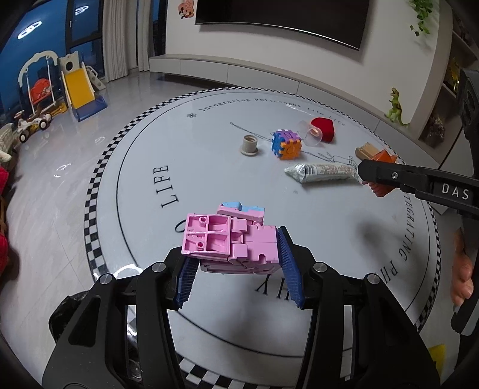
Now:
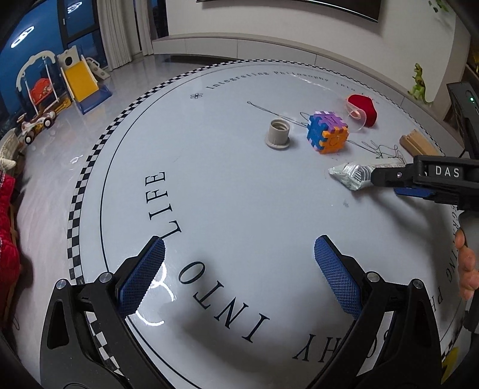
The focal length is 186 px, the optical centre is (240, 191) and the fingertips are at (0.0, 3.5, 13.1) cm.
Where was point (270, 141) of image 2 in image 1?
[243, 150]
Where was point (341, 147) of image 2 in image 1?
[297, 155]
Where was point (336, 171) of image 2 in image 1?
[289, 170]
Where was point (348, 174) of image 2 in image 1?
[296, 170]
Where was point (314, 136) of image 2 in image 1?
[276, 147]
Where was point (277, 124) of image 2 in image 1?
[248, 138]
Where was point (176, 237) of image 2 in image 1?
[175, 204]
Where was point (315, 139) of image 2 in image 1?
[276, 149]
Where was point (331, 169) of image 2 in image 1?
[286, 169]
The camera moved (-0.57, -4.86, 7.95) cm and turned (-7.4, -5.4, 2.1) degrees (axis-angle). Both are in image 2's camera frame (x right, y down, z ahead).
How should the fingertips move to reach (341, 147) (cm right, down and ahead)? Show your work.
Same point in image 1: (297, 155)
Lens distortion: too large to triangulate
Estimated depth ≈ 20.8 cm
Right of the camera ≈ 12.8 cm
Down from the camera ≈ -5.6 cm
Offset = (right, down, depth) - fingertips = (12.8, -5.6, 20.8) - (0.0, 3.5, 13.1) = (12.8, -9.1, 7.7) cm
Would closing now pinch that exact spot? no
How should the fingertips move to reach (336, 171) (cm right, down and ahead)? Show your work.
Same point in image 1: (289, 170)
Lens distortion: large, but it has little effect on this depth
Corrected for the turn = (289, 170) rotated by (7.4, 5.4, -2.1) degrees = (308, 142)
Shift in y = 142 - 171 = -29 px
Pixels from centre = 142 - 191 = -49 px
Depth = (focal length · move down - pixels from centre · move ahead) / shift = (186 · (-4.86) - (-49) · 7.95) / (-29) = (-903.96 - (-389.55)) / (-29) = -514.41 / (-29) = 17.7 cm
Right of the camera ≈ 10.0 cm
Down from the camera ≈ -2.0 cm
Offset = (right, down, depth) - fingertips = (10.0, -2.0, 17.7) - (0.0, 3.5, 13.1) = (10.0, -5.5, 4.6) cm
Would closing now pinch that exact spot? no
